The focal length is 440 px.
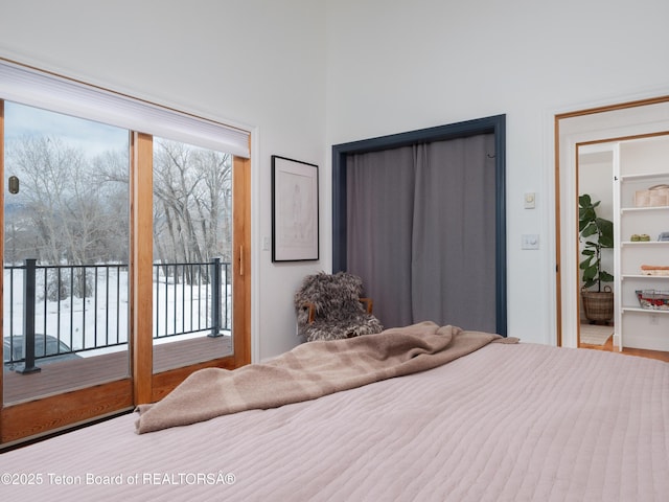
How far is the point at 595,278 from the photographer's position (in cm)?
583

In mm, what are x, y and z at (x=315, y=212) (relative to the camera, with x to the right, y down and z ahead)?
(-179, -353, 4082)

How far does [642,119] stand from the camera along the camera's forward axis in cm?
421

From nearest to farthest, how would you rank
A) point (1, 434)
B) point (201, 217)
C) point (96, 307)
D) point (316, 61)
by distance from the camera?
point (1, 434), point (96, 307), point (201, 217), point (316, 61)

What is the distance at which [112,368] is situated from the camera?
105 inches

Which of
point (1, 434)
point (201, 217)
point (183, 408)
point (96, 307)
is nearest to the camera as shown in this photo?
point (183, 408)

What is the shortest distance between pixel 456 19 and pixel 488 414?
3412 mm

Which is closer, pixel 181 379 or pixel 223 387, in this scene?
pixel 223 387

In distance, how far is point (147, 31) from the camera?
274 centimetres

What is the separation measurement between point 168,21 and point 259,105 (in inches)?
34.9

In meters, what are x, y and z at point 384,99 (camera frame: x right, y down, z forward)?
(0.44, -1.34, 3.90)

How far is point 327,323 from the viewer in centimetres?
355

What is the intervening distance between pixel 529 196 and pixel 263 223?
2.02 meters

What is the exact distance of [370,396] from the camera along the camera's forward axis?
3.83 ft

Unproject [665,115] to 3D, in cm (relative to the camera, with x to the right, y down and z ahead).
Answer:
(307, -126, 409)

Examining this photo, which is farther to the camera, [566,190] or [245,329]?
[566,190]

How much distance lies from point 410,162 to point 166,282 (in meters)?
2.24

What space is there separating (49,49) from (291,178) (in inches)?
75.8

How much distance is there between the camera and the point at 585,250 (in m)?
5.88

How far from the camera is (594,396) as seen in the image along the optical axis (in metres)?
1.18

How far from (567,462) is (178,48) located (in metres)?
3.11

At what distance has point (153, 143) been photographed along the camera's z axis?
9.32 feet

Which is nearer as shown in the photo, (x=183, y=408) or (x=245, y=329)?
(x=183, y=408)
